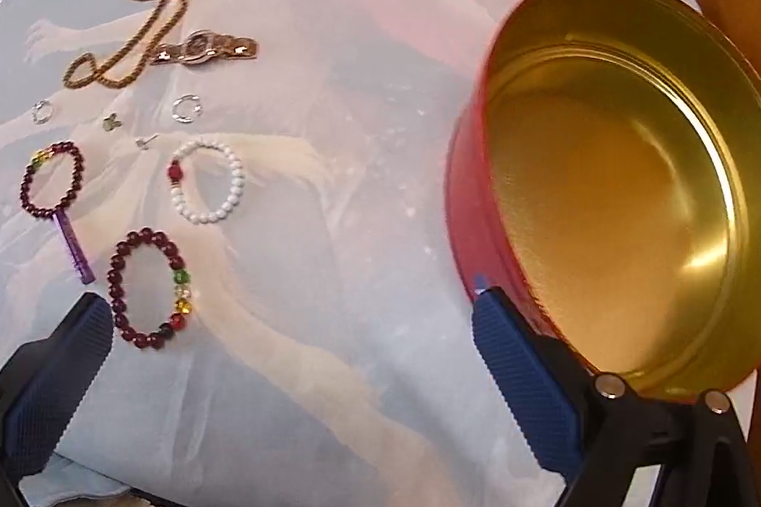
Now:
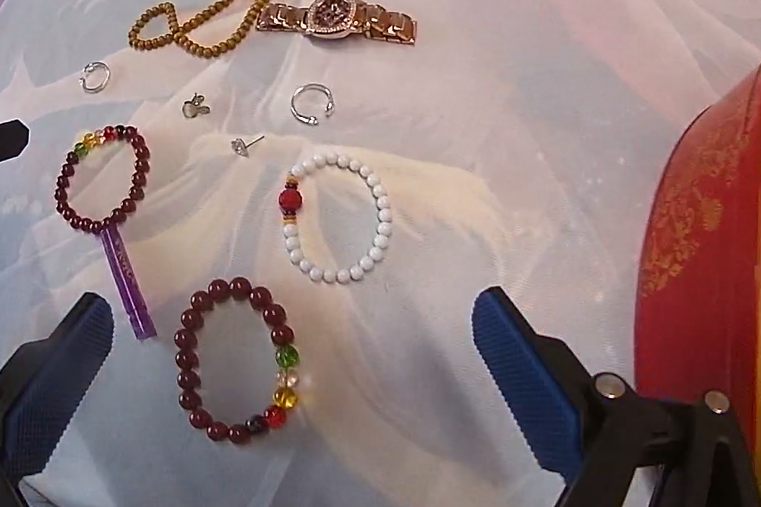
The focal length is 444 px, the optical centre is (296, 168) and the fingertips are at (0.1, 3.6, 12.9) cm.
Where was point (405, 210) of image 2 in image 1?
[253, 169]
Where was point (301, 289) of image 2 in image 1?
[187, 230]
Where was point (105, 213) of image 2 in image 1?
[55, 202]
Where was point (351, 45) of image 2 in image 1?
[213, 65]
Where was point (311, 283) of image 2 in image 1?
[192, 225]
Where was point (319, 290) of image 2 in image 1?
[198, 229]
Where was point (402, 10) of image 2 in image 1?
[247, 35]
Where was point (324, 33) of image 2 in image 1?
[192, 60]
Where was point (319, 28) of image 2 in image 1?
[189, 57]
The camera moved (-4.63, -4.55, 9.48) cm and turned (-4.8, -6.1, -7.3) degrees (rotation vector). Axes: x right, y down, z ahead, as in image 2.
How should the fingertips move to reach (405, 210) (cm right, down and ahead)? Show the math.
Same point in image 1: (253, 169)
Lens distortion: small
Without the rotation = (253, 169) rotated by (4.8, 6.1, 7.3) degrees = (303, 129)
Shift in x = 303 - 405 = -102 px
Pixels from centre = 303 - 296 = 7 px
Depth = (focal length * move right - pixels from centre * move ahead) / shift = (444 * (-4.63) - 7 * 9.48) / (-102) = (-2055.72 - 66.36) / (-102) = -2122.08 / (-102) = 20.8 cm
Right of the camera = (x - centre x) * depth / focal length = (405 - 296) * 20.8 / 444 = 5.1 cm
Down from the camera = (y - centre y) * depth / focal length = (210 - 168) * 20.8 / 444 = 2.0 cm
From the fingertips = (right, down, depth) - fingertips = (5.1, 2.0, 20.8) - (0.1, 3.6, 12.9) = (5.0, -1.6, 7.9) cm
Would the fingertips close on that exact spot? no
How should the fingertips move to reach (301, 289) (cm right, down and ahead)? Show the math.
Same point in image 1: (187, 230)
Lens distortion: small
Without the rotation = (187, 230) rotated by (4.8, 6.1, 7.3) degrees = (232, 181)
Shift in y = 181 - 289 = -108 px
Pixels from centre = 181 - 168 = 13 px
Depth = (focal length * move down - pixels from centre * move ahead) / shift = (444 * (-4.55) - 13 * 9.48) / (-108) = (-2020.2 - 123.24) / (-108) = -2143.44 / (-108) = 19.8 cm
Right of the camera = (x - centre x) * depth / focal length = (301 - 296) * 19.8 / 444 = 0.2 cm
Down from the camera = (y - centre y) * depth / focal length = (289 - 168) * 19.8 / 444 = 5.4 cm
From the fingertips = (right, down, depth) - fingertips = (0.2, 5.4, 19.8) - (0.1, 3.6, 12.9) = (0.1, 1.8, 6.9) cm
Would the fingertips close on that exact spot? no
